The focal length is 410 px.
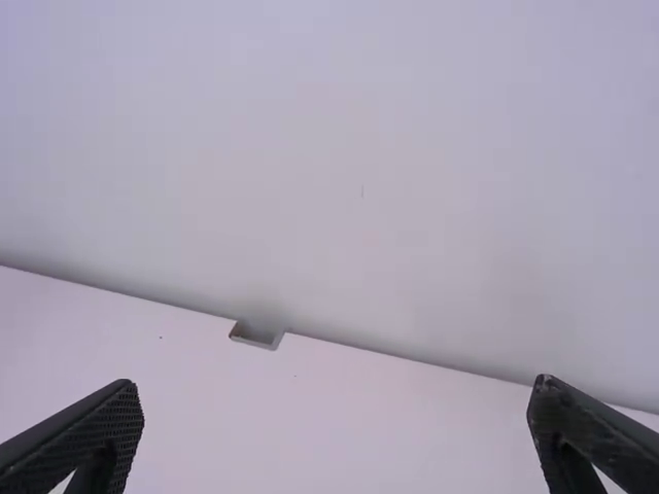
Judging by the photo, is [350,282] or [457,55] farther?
[350,282]

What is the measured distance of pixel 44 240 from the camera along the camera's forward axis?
0.581 m

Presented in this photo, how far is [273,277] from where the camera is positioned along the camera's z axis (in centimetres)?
48.8

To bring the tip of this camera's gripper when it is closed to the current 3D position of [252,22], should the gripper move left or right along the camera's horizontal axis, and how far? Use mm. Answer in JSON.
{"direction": "left", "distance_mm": 65}

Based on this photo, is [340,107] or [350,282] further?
[350,282]

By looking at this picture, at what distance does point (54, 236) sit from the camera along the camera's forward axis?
22.37 inches

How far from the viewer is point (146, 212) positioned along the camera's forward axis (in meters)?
0.487

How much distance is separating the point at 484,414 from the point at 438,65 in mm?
342

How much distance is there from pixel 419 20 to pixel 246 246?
292mm

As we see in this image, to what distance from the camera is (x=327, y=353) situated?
482mm

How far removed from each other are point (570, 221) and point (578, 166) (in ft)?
0.166

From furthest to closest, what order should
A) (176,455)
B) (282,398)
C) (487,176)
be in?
(282,398) → (176,455) → (487,176)

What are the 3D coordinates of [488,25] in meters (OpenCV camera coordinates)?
(0.113, -0.162, 0.286)

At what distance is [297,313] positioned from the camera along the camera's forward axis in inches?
20.17

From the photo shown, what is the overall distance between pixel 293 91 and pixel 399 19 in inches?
4.08

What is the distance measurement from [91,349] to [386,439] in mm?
359

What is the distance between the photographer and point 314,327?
1.697ft

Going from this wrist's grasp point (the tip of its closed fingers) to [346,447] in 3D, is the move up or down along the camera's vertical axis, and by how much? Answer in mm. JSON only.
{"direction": "down", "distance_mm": 155}

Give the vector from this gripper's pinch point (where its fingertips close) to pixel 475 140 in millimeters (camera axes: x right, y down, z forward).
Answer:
(118, -126, 236)

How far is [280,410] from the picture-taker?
42.1 centimetres

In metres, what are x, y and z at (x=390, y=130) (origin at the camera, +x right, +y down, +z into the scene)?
(0.051, -0.104, 0.346)

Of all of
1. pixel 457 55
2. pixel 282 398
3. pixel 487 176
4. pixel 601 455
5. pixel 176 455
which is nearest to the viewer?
pixel 601 455

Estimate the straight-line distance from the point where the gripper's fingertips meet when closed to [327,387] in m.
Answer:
0.369

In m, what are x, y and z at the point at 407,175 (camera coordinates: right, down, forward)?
(0.069, -0.069, 0.364)

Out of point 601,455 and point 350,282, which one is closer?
point 601,455

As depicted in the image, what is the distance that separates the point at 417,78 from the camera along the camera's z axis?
318 mm

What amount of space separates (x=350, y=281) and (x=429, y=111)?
0.204 meters
